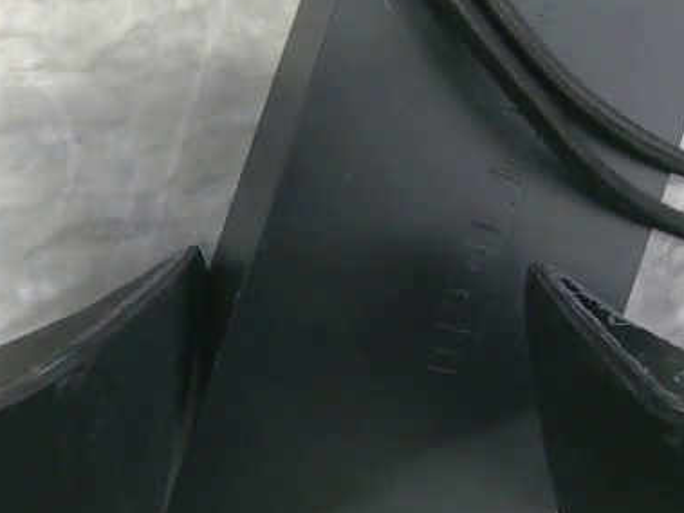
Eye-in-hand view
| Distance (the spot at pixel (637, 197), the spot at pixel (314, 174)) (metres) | 0.085 |
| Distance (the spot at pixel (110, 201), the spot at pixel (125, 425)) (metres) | 0.055 |
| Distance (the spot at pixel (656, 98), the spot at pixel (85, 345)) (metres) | 0.144 |
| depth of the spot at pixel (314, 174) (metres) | 0.139 |
